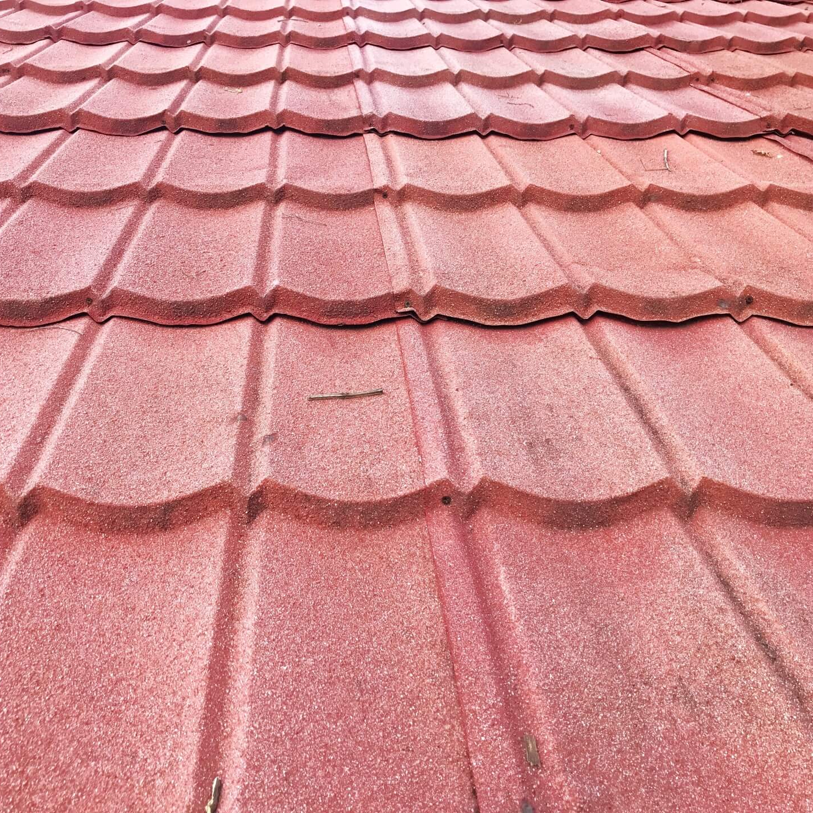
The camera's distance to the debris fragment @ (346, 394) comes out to 691 millimeters.
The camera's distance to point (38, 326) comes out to 741 millimeters.
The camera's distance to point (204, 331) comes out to 753 millimeters.
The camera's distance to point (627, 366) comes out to 732 millimeters.
